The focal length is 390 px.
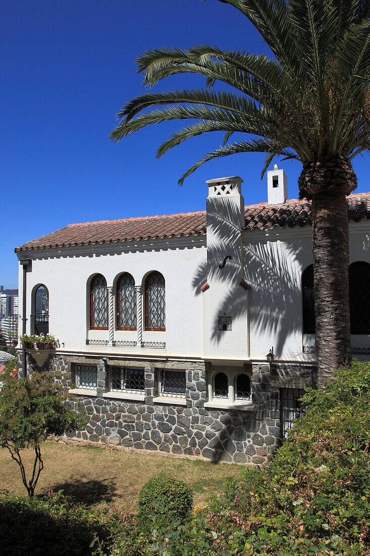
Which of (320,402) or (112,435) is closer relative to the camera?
(320,402)

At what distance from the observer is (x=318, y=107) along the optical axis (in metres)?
7.40

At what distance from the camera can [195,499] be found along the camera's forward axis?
357 inches

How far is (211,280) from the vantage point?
1128 cm

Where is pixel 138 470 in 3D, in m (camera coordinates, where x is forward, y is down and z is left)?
(11.00, 5.42, 1.32)

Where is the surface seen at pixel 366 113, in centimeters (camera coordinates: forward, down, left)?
(750, -315, -350)

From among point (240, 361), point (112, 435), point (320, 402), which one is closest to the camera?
point (320, 402)

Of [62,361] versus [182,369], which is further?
[62,361]

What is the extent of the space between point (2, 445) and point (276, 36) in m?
9.92

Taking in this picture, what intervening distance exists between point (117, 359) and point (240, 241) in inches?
223

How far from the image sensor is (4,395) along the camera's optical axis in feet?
28.7

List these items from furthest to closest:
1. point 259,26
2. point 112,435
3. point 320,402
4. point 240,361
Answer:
point 112,435, point 240,361, point 259,26, point 320,402

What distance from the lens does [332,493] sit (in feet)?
10.5

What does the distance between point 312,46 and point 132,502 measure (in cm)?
1023

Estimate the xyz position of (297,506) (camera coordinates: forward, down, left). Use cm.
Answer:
(313, 184, -90)

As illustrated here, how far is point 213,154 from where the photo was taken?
10344 millimetres

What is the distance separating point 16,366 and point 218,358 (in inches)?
328

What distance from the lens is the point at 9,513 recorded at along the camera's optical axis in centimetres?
559

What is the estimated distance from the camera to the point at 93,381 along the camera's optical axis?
1377cm

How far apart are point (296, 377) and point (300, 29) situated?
7.84 meters

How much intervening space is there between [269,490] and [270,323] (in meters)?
7.42

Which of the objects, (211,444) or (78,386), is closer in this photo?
(211,444)

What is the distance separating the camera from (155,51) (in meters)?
7.97
